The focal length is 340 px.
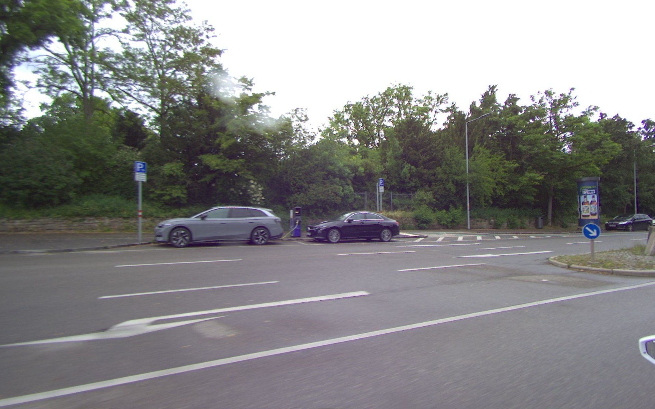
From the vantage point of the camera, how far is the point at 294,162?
2326 centimetres

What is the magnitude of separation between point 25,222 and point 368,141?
30.5 meters

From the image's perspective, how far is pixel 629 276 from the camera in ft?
25.5

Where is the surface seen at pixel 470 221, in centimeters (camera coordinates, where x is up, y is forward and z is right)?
(-114, 2699, 1132)

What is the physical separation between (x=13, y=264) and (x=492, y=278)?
10892mm

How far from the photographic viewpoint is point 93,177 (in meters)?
18.8

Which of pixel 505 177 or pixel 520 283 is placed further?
pixel 505 177

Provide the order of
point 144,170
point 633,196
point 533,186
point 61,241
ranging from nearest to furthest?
1. point 61,241
2. point 144,170
3. point 533,186
4. point 633,196

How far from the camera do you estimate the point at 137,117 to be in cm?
2378

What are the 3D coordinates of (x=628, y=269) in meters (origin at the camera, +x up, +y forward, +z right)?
(-1.47, 8.19, 7.28)

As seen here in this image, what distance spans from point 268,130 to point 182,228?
835 cm

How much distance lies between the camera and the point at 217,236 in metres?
13.0

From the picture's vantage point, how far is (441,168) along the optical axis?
2696 cm

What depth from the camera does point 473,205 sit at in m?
29.1

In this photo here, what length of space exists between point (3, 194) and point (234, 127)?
426 inches

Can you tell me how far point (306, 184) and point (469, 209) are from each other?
13.9 m

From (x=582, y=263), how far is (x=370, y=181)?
1860 cm

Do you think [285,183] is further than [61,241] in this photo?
Yes

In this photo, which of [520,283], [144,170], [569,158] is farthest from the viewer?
[569,158]

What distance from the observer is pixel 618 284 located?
6906 mm

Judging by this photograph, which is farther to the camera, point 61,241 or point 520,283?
point 61,241

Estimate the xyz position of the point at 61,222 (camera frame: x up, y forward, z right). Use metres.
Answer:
(-0.73, 16.25, -13.00)

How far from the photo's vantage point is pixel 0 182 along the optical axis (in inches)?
607
